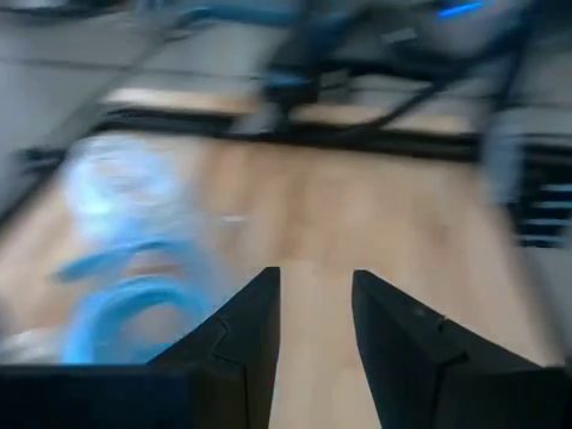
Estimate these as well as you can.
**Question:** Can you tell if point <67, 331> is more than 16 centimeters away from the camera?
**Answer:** Yes

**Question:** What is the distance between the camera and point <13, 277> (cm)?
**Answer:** I'd say 48.9 centimeters.

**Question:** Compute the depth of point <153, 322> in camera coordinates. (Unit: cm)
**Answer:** Looks like 42.0 centimeters.

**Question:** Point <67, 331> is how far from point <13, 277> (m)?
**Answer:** My estimate is 0.159 meters.

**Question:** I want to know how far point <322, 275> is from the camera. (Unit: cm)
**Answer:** The depth is 49.8 centimeters.

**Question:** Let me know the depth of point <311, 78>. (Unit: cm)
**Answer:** Approximately 65.5 centimeters.

